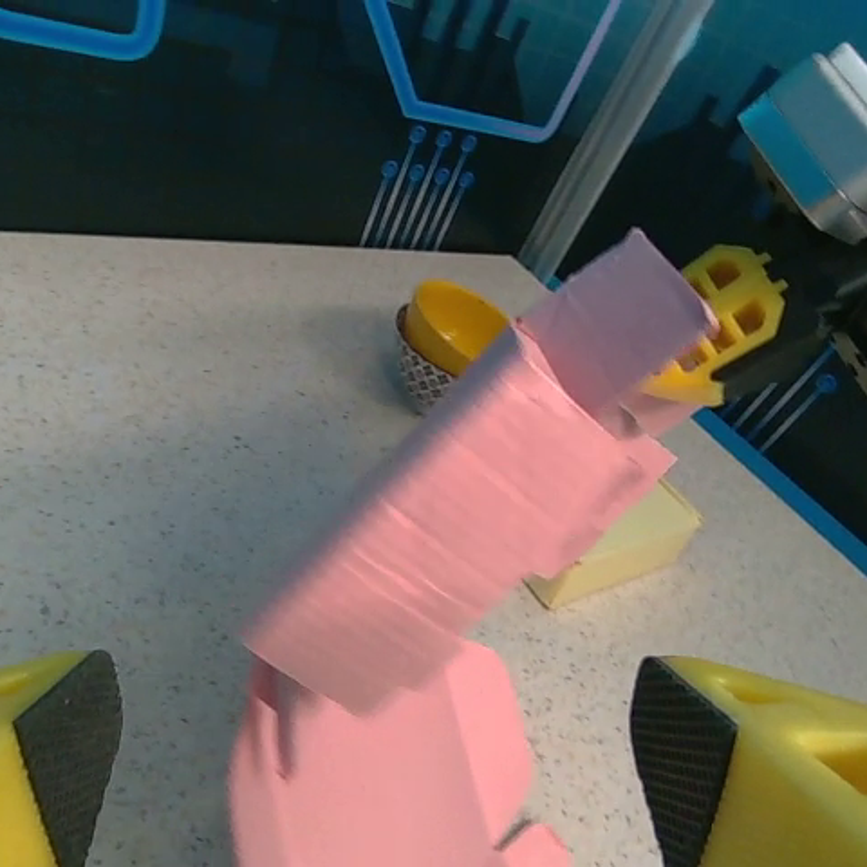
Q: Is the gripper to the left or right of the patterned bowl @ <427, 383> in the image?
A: left
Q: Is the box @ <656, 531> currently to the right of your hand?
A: yes
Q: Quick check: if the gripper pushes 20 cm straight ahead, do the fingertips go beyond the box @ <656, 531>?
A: no
